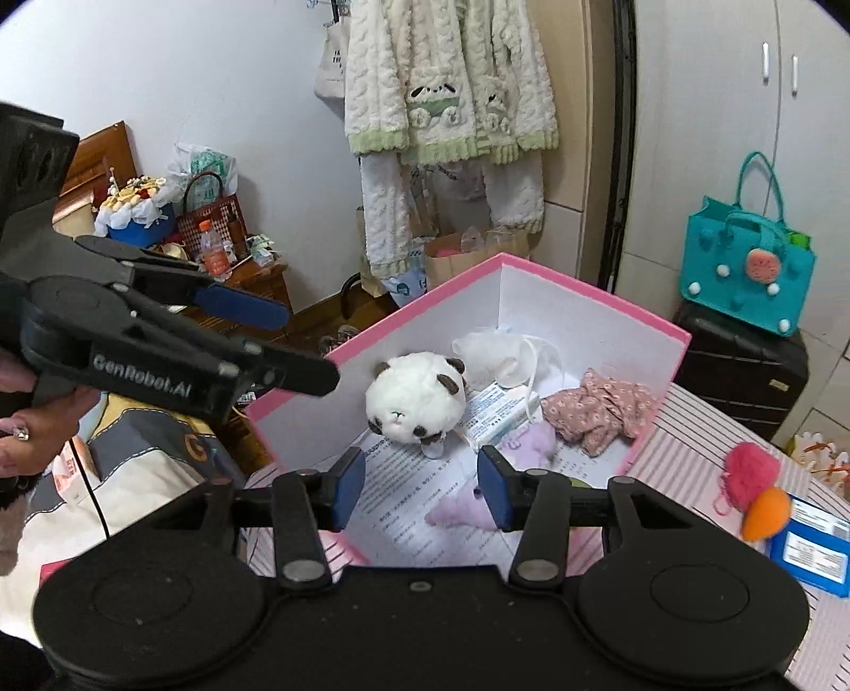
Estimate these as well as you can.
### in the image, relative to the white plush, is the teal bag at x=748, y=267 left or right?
right

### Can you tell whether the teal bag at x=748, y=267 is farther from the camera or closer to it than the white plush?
farther

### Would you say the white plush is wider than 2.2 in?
yes

